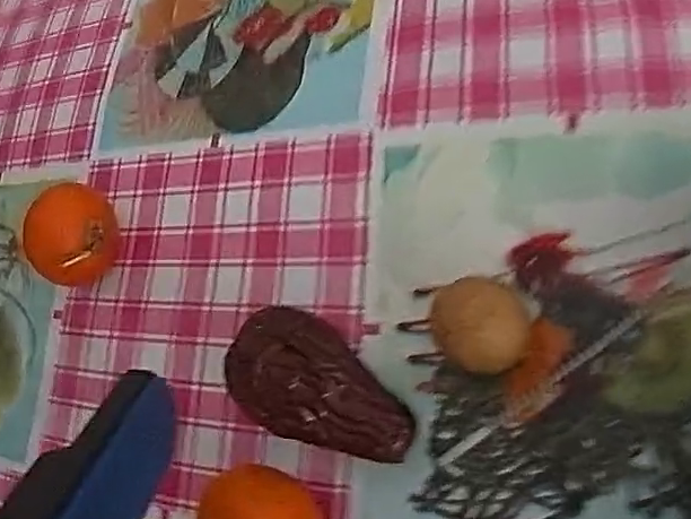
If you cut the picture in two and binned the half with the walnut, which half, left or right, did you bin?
right

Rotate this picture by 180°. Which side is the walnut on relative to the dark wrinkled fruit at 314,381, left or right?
left

